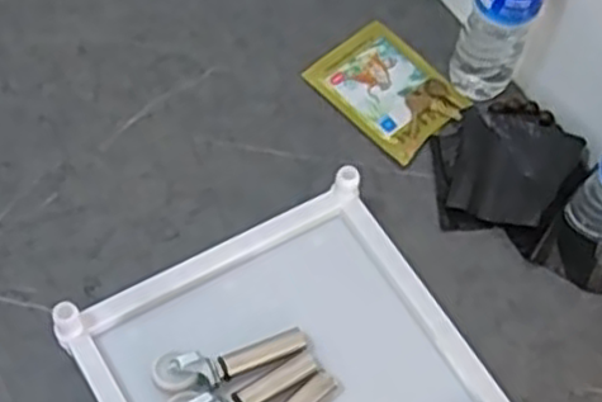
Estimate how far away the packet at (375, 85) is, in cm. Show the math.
Opposite edges: (337, 46), (436, 134)
Real size ≈ 14.0 cm
Size in pixels = √((436 - 337)² + (134 - 46)²) = 132 px
Focal length ≈ 840 px
Depth = focal length · real size / size in pixels = 840 · 14.0 / 132 = 89.1 cm
